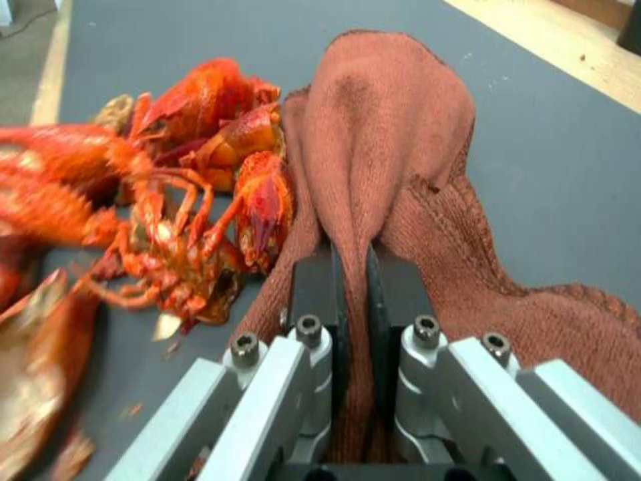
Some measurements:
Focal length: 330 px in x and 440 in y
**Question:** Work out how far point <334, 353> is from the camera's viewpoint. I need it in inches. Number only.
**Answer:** 3.5

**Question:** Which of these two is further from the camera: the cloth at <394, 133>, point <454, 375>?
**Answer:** cloth at <394, 133>

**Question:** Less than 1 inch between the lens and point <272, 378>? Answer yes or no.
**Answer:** No

